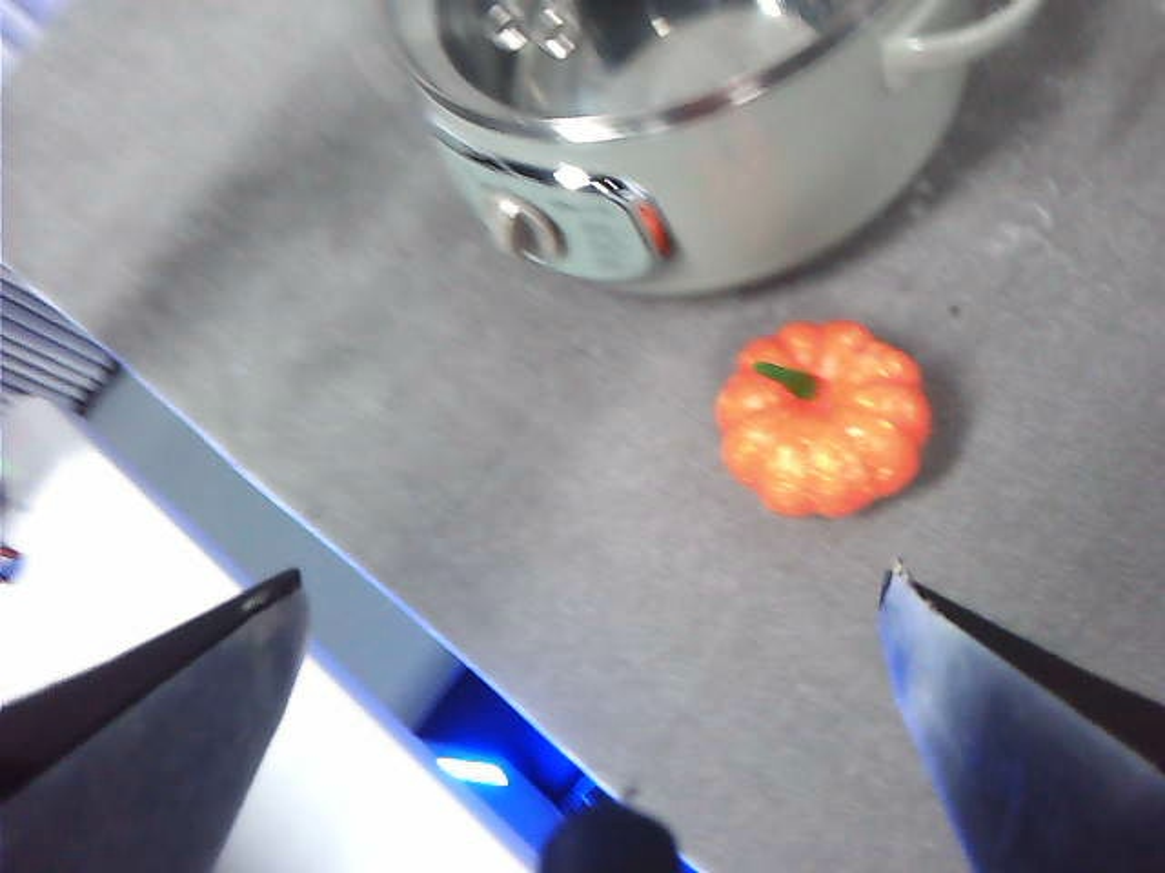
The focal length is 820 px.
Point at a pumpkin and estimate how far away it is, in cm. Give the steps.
Position in the image: (823, 417)
Edge pixels: (716, 419), (931, 419)
Size in pixels = 931 - 716 = 215 px
Real size: about 8.1 cm
Depth = focal length * real size / size in pixels = 820 * 8.1 / 215 = 30.9 cm
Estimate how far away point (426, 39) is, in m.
0.346
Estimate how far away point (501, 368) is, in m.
0.429
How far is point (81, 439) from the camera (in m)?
0.501
